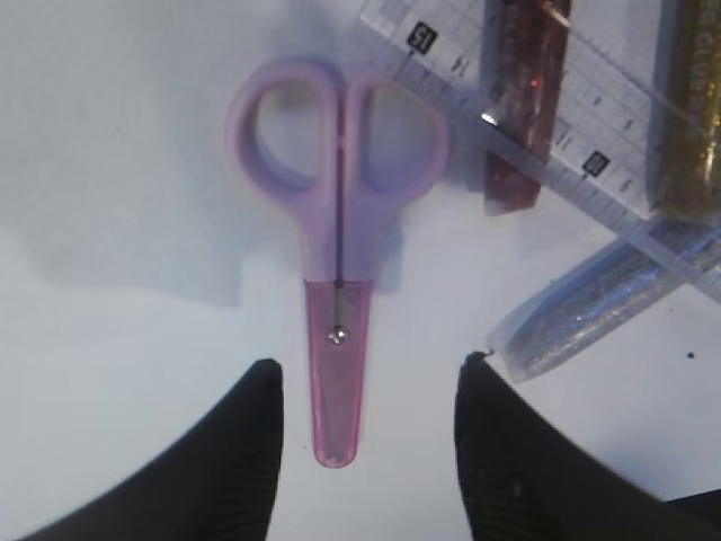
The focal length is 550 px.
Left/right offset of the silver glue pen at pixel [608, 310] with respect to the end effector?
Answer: right 65mm
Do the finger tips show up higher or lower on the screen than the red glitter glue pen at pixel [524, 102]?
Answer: lower
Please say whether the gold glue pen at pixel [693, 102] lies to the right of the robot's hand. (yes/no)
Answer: yes
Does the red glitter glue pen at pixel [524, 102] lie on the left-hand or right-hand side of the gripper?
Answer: right
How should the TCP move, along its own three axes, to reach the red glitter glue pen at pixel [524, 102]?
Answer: right 33mm, up 60mm, forward 25mm
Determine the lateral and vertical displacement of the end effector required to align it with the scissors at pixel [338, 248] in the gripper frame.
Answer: left 8mm, up 22mm
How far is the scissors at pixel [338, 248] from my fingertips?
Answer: about 41mm
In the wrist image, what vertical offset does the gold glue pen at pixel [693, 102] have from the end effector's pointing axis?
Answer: up 59mm
